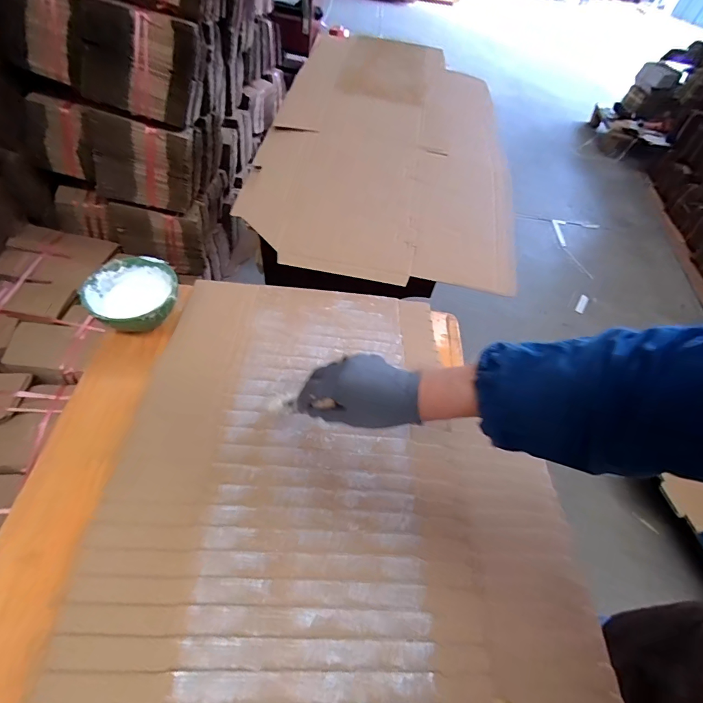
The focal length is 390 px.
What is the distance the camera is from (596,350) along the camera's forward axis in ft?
1.132

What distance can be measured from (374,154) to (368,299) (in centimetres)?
39.9

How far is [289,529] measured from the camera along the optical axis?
442mm

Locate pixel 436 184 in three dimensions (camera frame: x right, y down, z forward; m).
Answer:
(0.191, -0.374, 0.878)

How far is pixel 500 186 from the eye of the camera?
3.016 feet

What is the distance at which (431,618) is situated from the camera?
41.0cm

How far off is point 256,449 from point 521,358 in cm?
33.2

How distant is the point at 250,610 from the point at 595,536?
1.427 meters

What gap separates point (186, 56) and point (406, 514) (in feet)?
3.749

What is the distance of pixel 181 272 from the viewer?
4.449 ft

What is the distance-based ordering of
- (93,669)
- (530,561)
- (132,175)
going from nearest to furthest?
(93,669)
(530,561)
(132,175)

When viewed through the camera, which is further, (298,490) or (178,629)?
(298,490)

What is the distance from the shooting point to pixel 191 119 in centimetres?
108.4

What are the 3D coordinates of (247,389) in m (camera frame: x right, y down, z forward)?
(-0.150, 0.055, 0.565)

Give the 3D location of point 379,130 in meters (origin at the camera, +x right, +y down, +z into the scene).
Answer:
(0.066, -0.525, 0.932)

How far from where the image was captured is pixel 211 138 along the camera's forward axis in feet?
4.245

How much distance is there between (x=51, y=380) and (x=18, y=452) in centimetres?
18.5

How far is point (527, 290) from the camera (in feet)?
6.430

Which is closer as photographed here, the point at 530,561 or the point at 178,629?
the point at 178,629

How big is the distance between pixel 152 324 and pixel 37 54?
0.851 meters

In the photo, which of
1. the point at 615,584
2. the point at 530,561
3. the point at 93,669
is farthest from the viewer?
the point at 615,584

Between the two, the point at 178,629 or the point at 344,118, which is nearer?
the point at 178,629

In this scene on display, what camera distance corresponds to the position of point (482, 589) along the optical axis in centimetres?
43.7
